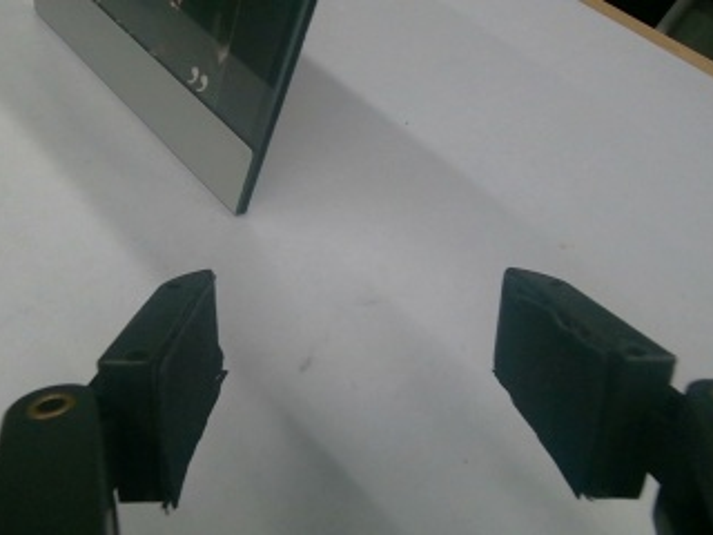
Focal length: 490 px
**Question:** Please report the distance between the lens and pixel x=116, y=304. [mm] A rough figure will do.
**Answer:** 146 mm.

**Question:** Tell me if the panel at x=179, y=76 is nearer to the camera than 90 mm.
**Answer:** No.

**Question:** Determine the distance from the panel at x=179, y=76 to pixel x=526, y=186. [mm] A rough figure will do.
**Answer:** 161 mm.

